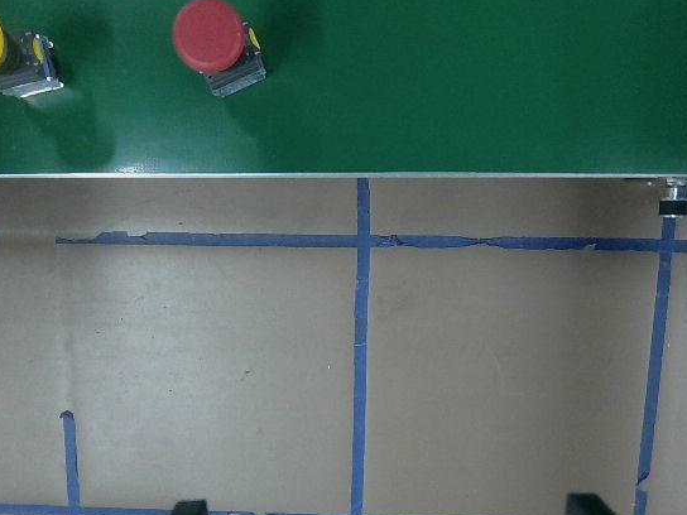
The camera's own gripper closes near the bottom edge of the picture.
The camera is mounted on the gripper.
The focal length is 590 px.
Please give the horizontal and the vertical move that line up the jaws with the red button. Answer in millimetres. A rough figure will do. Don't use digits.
Left by eighty-five millimetres, up by one hundred eighty-six millimetres
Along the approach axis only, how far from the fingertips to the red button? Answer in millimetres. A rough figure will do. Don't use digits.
One hundred eighty-eight millimetres
